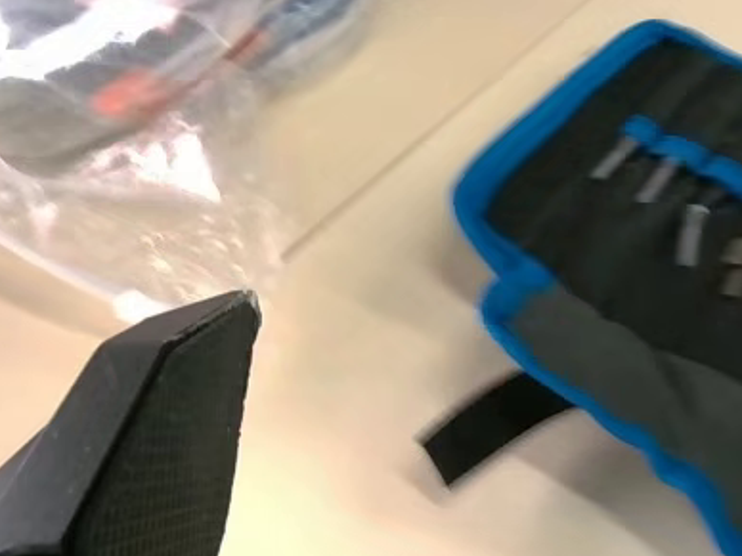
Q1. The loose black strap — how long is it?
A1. 1.3 inches

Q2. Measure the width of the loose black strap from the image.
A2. 0.5 inches

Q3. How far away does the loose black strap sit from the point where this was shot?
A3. 7.1 inches

